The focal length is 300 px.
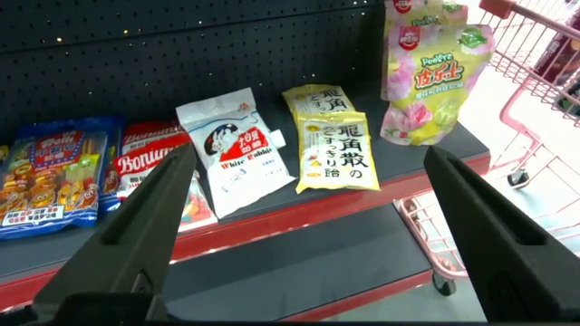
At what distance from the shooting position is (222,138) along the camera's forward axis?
0.495 m

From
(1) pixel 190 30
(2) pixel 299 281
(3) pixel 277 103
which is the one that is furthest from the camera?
(2) pixel 299 281

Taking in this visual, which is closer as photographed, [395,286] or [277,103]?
[277,103]

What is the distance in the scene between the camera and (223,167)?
46.7cm

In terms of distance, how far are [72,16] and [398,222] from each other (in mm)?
879

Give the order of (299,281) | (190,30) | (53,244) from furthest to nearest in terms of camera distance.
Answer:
(299,281), (190,30), (53,244)

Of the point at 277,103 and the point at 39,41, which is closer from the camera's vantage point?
the point at 39,41

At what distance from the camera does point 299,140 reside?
54.4 centimetres

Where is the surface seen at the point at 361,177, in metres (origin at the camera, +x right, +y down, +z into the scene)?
(0.114, 0.014, 0.476)

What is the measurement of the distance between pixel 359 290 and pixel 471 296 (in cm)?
38.8

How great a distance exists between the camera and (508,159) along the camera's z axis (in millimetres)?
1077

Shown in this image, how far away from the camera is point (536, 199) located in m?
1.166

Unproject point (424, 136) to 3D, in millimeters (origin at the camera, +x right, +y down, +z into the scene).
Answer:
(247, -59, 545)

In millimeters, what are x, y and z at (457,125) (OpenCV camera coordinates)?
(337, -86, 599)

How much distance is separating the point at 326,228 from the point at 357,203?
0.397 m

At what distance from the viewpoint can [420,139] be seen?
0.551 m

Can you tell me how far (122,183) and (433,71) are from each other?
1.710 ft

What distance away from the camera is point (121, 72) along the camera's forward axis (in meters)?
0.524

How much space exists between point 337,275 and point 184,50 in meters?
0.642

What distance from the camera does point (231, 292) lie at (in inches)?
29.60

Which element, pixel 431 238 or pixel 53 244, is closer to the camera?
pixel 53 244

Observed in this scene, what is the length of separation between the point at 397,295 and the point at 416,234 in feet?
0.614

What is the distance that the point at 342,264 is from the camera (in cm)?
80.4
